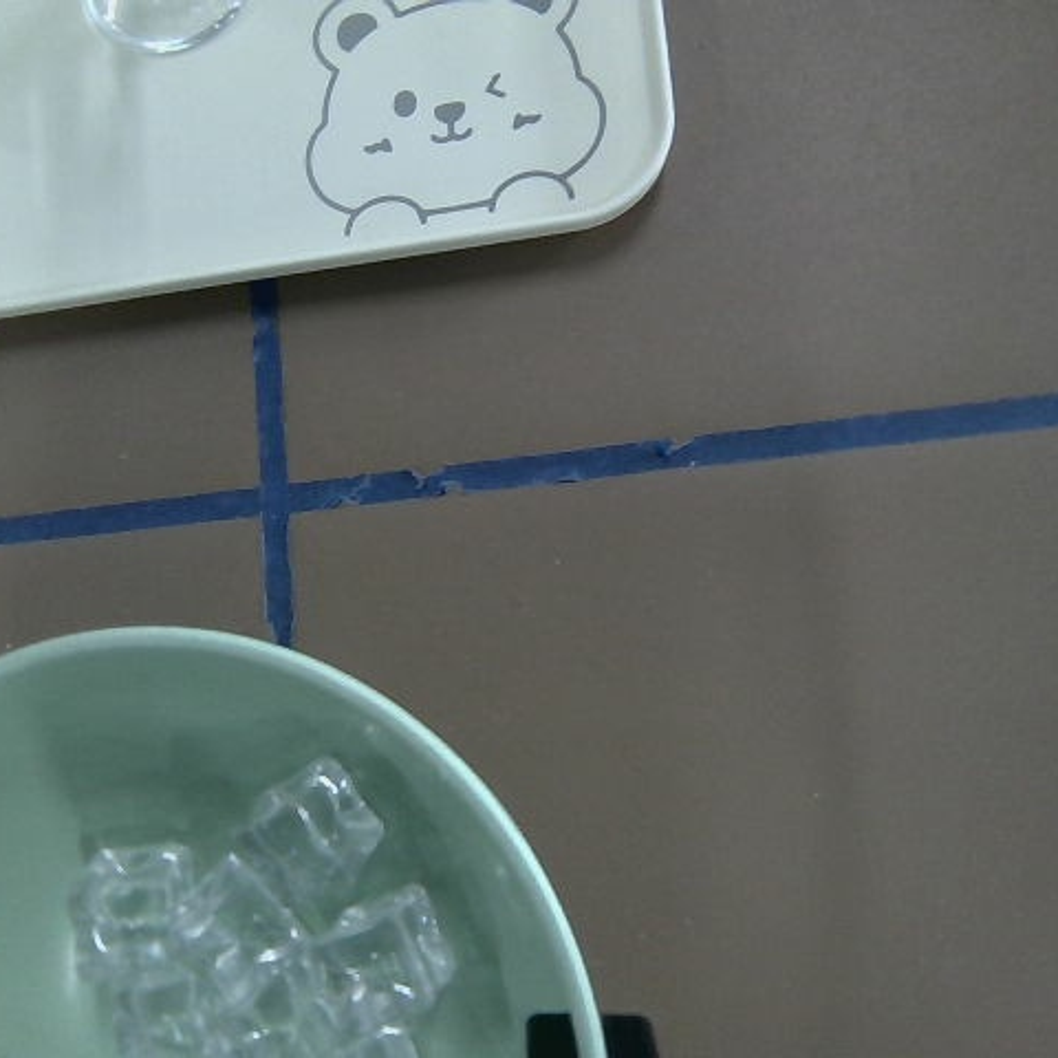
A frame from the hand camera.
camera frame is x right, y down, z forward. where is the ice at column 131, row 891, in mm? (-71, 70, 194)
